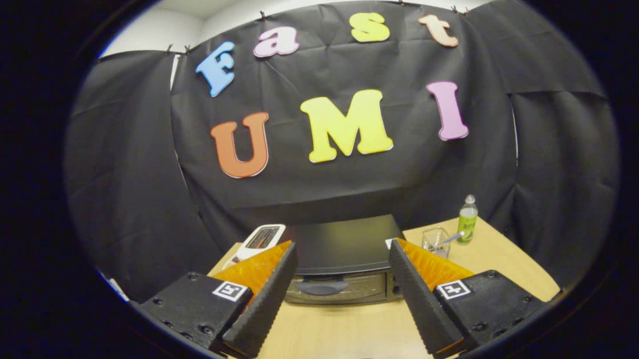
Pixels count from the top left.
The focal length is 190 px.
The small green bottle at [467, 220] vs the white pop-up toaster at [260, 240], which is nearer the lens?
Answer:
small green bottle
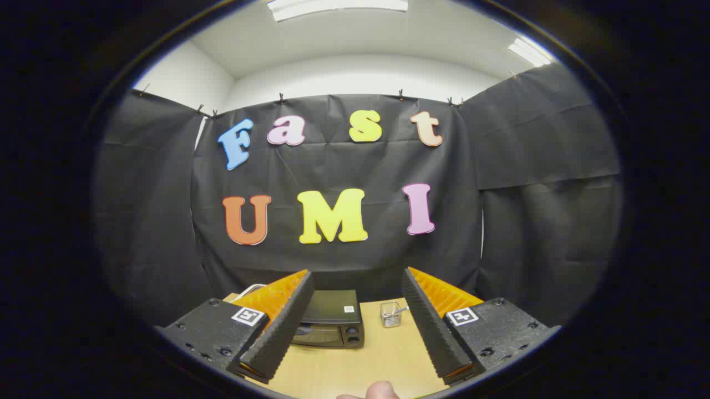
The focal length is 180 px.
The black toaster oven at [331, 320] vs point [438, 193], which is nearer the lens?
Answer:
black toaster oven at [331, 320]
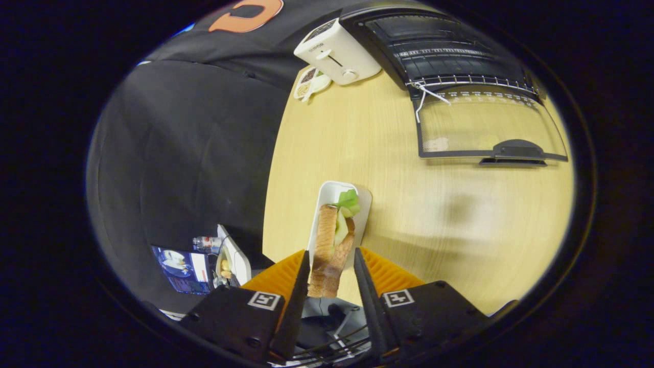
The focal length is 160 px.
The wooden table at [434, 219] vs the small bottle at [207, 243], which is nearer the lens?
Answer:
wooden table
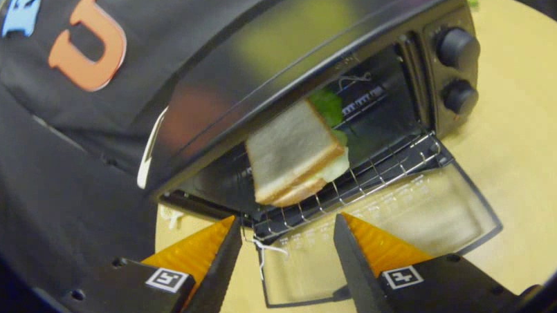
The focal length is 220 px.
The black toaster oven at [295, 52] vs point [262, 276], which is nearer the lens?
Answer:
black toaster oven at [295, 52]
